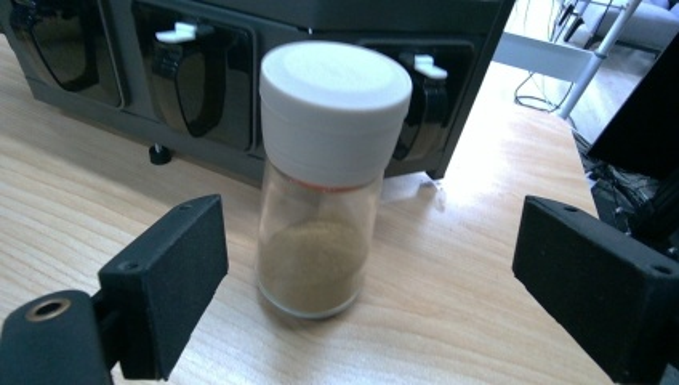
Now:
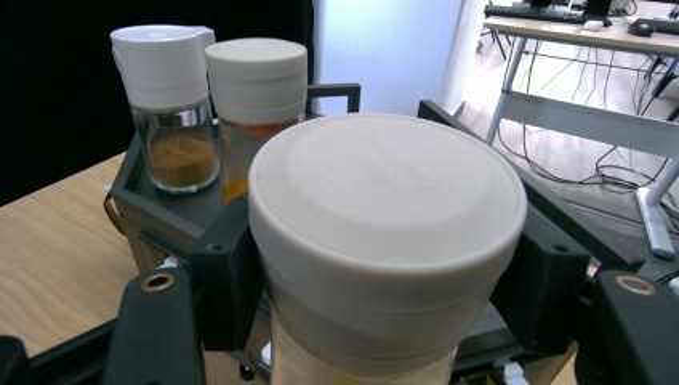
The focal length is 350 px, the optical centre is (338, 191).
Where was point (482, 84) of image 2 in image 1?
hidden
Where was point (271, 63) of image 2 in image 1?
out of view
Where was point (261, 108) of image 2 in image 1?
out of view
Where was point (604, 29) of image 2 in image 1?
out of view
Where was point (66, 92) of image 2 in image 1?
out of view
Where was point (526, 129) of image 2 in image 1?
hidden
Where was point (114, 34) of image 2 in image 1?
out of view
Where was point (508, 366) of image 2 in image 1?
[420, 54]
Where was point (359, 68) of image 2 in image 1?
out of view
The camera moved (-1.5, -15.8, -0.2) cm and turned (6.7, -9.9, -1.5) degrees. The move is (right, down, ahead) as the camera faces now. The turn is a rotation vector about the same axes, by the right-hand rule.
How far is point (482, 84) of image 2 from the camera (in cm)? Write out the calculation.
Same point in image 1: hidden, so can't triangulate
Estimated depth ~ 280.6 cm
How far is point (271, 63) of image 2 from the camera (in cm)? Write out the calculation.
Same point in image 1: out of view, so can't triangulate
Estimated depth ~ 17.7 cm
